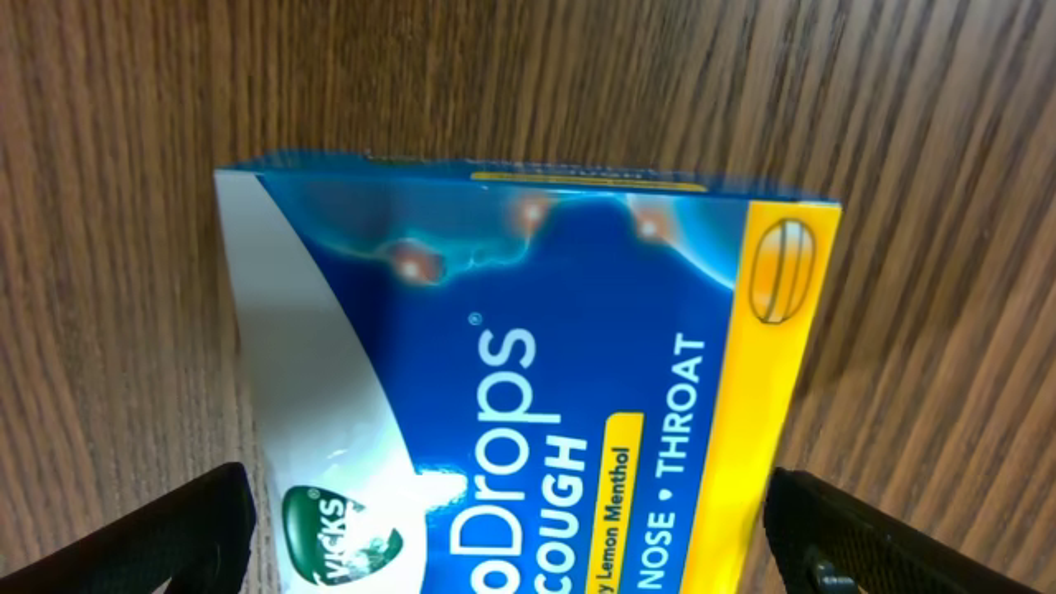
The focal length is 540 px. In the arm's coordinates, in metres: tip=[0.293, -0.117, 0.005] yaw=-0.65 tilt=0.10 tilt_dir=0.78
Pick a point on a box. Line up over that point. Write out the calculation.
Box: at (528, 363)
Spot straight below the gripper: (522, 491)
Error right in the image ≈ 0.000 m
Error up in the image ≈ 0.029 m
Image right, in the arm's axes = (cos(yaw), sin(yaw)) = (cos(-0.65), sin(-0.65)) = (0.796, -0.605)
Image up, in the arm's axes = (-sin(yaw), cos(yaw)) = (0.605, 0.796)
Move = error right × image right + error up × image up = 0.000 × (0.796, -0.605) + 0.029 × (0.605, 0.796) = (0.018, 0.023) m
Target = tip + move = (0.293, -0.117) + (0.018, 0.023) = (0.311, -0.094) m
Length of the move = √(0.018² + 0.023²) = 0.029 m
Already lined up (within 0.02 m)? 0.029 ≥ 0.02, so no
